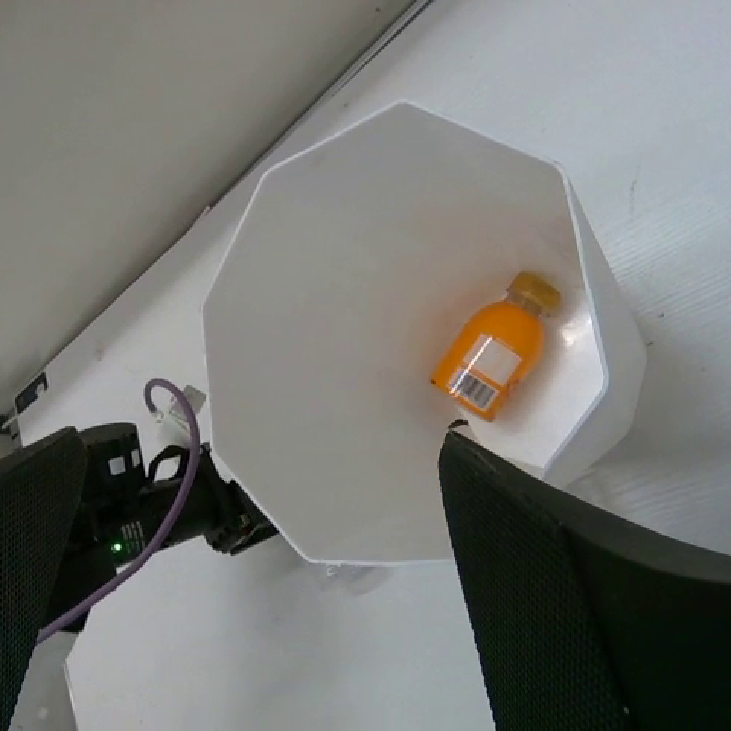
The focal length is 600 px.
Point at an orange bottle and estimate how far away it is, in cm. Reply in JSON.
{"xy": [495, 351], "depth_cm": 46.1}
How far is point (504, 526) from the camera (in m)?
0.102
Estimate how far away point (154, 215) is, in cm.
76.7
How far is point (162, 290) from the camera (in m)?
0.827
